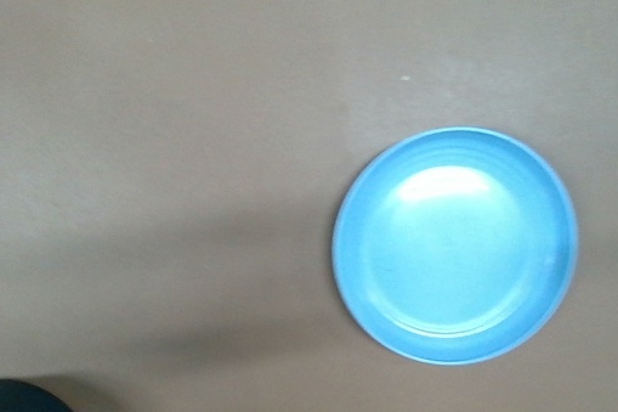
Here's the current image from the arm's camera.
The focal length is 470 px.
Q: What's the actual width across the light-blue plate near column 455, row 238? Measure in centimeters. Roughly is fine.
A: 20 cm
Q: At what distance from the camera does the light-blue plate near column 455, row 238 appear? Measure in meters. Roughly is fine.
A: 0.40 m
